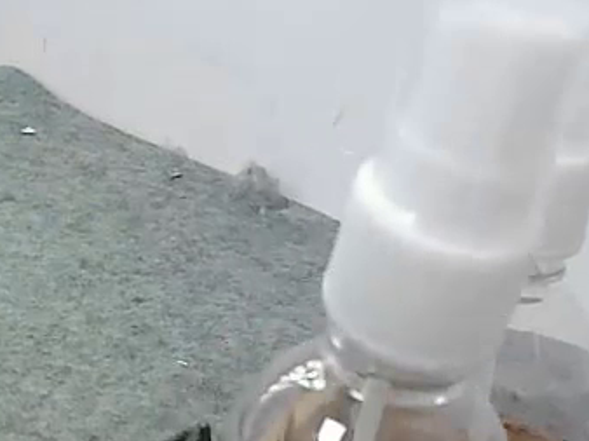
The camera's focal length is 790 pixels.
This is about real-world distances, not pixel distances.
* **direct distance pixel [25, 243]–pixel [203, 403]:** 12.5 cm
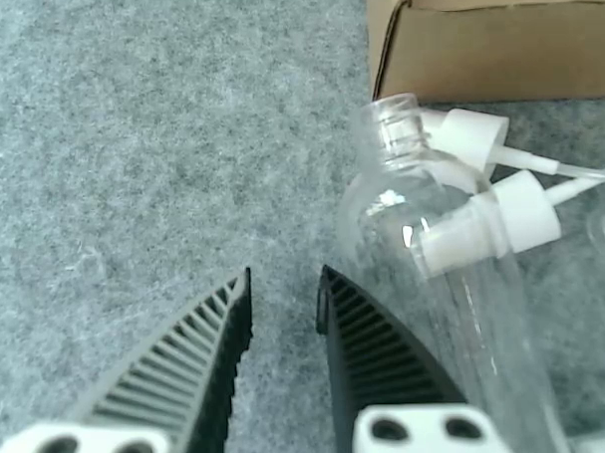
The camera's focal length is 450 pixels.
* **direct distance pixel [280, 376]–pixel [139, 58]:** 12.8 cm
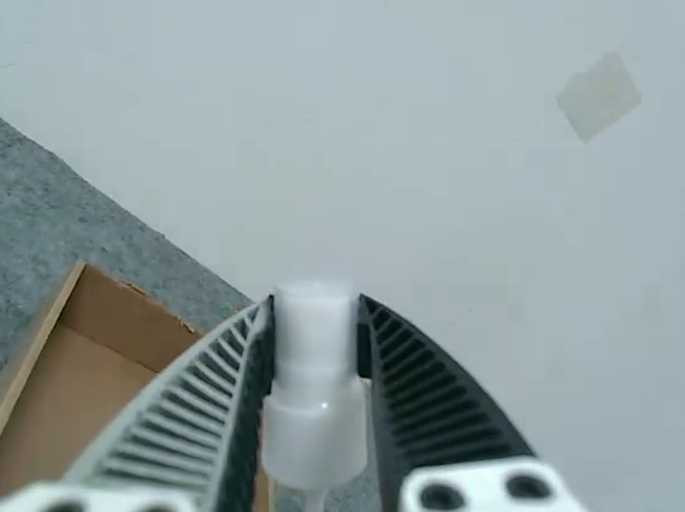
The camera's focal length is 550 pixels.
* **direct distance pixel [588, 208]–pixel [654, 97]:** 12.3 cm
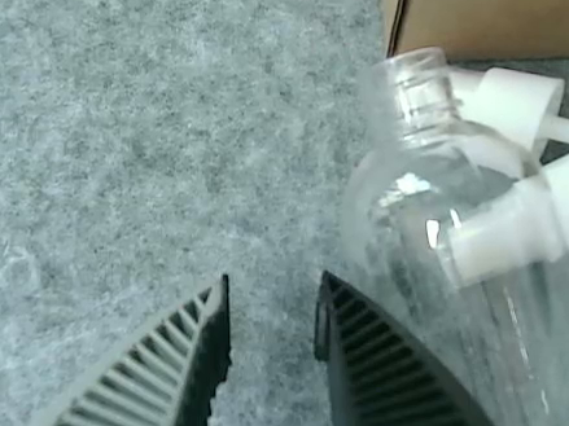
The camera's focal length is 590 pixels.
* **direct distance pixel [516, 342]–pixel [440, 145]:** 4.8 cm
